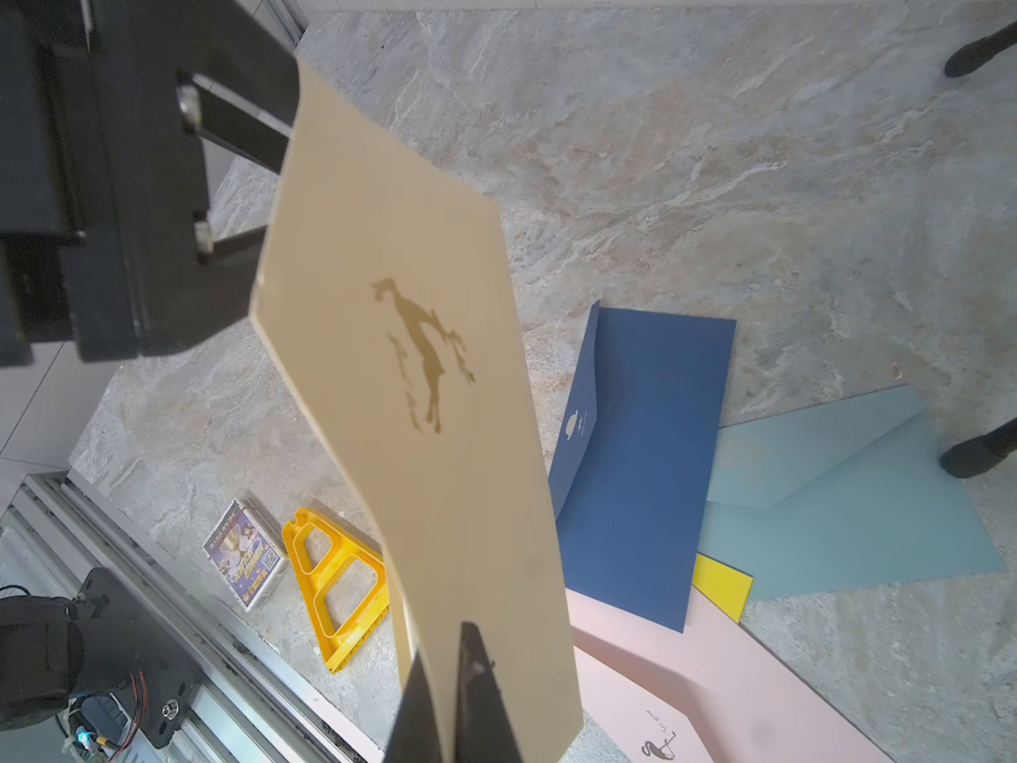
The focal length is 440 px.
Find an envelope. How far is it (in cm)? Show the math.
Location: (635, 451)
Edge pixels: (607, 602), (658, 313)
Apparent size = sqrt((658 - 607)^2 + (602 - 313)^2) = 293 px
Real size ≈ 22.1 cm
Depth = focal length * real size / apparent size = 440 * 22.1 / 293 = 33.2 cm
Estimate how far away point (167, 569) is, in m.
0.487
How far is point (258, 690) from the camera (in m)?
0.415
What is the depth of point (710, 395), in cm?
34.4
